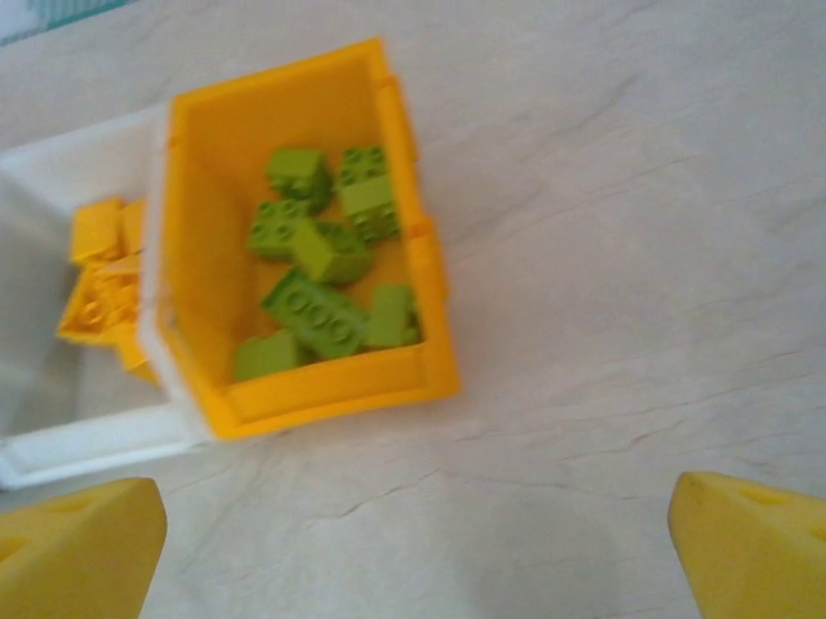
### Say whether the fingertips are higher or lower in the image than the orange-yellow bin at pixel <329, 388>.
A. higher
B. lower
B

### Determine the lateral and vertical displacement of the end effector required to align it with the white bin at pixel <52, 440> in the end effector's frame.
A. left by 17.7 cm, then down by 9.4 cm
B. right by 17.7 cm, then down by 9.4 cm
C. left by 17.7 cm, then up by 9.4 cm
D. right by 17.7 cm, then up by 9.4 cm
A

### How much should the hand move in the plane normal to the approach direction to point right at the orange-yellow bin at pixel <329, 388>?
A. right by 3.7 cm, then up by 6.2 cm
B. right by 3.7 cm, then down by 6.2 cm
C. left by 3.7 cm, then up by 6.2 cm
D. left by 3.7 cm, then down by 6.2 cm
D

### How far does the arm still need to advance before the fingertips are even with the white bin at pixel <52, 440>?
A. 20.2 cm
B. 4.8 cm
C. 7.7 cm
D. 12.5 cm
D

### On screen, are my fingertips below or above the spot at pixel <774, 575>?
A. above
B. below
A

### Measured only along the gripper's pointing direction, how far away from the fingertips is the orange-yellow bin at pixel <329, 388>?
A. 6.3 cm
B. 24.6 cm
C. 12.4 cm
C

